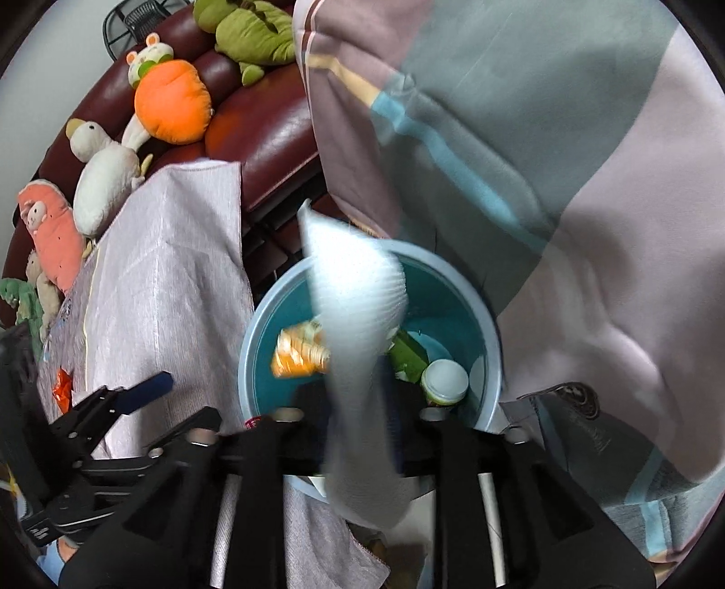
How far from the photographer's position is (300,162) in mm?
482

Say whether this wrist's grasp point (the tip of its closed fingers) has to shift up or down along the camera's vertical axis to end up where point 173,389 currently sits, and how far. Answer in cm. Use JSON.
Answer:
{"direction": "down", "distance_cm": 5.3}

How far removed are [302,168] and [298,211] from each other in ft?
0.392

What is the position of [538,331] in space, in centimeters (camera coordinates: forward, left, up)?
(11.6, -8.9, -2.0)

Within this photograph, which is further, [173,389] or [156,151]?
[156,151]

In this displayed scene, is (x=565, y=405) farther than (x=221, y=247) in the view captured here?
No

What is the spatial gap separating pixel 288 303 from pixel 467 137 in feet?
0.742

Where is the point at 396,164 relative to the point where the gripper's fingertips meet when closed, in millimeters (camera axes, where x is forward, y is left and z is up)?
(65, -28, 133)

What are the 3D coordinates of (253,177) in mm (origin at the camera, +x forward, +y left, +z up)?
(465, 198, 214)

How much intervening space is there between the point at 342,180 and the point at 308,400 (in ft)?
0.957

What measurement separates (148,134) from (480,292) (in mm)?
1015

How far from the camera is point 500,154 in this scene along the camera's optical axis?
0.091 metres

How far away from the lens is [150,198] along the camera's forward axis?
359mm

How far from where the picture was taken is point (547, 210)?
77 mm

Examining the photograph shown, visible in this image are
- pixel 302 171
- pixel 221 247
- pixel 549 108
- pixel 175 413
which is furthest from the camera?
pixel 302 171

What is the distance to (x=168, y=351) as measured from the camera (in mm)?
221

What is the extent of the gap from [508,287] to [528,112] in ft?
0.341

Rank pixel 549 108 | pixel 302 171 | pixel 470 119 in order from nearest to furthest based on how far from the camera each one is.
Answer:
pixel 549 108, pixel 470 119, pixel 302 171

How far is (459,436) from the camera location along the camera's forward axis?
68 mm

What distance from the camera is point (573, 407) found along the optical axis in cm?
17.6

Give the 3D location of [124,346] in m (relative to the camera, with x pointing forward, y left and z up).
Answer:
(0.239, 0.277, -0.065)

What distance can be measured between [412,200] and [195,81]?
2.734ft

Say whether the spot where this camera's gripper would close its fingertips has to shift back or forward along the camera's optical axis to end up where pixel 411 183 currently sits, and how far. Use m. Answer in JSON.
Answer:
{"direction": "forward", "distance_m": 0.068}

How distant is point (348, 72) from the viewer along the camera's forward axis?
0.591 feet

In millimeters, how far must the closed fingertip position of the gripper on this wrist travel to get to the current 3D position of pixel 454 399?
193

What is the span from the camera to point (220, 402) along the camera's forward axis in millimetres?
232
